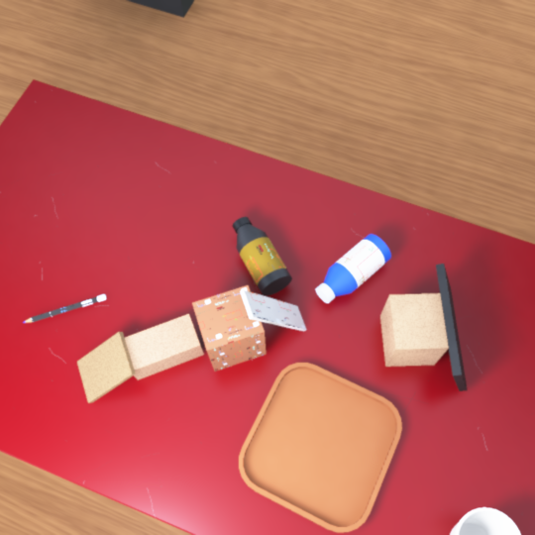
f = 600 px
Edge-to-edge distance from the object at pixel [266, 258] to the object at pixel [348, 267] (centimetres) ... 4.1
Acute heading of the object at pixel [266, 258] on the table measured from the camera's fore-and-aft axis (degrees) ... 25
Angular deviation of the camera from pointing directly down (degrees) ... 25
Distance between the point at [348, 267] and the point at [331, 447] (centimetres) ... 26.9
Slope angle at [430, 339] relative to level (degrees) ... 0
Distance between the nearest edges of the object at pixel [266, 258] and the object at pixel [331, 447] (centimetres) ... 12.0
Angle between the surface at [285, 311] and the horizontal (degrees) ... 58
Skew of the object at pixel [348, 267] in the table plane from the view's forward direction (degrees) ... 51
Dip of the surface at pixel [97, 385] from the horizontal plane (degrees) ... 34
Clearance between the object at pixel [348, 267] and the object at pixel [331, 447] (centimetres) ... 10.0
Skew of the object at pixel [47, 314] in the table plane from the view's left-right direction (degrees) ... 19
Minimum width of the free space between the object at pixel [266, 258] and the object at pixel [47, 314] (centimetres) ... 22.2
